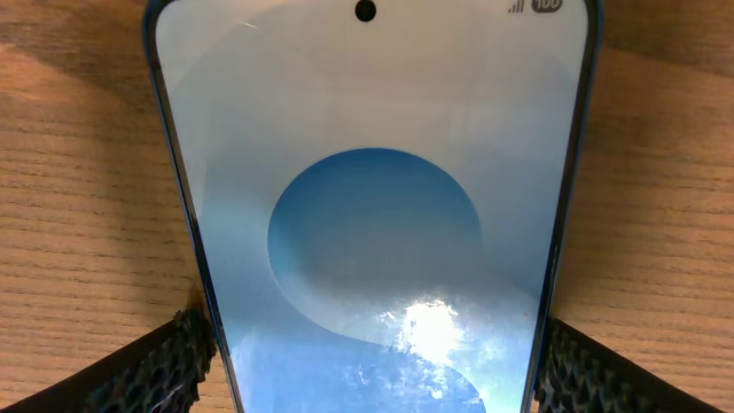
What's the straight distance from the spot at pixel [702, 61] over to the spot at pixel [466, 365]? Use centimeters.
Best guess: 7.8 cm.
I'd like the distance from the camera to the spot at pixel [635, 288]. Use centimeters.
Depth: 9.0 cm.
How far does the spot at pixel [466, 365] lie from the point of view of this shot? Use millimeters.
Estimated at 88 mm.
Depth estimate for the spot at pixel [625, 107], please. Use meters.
It's about 0.073 m away.
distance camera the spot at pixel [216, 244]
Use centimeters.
The spot at pixel [216, 244] sits about 7.6 cm away.
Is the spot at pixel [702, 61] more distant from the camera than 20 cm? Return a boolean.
false
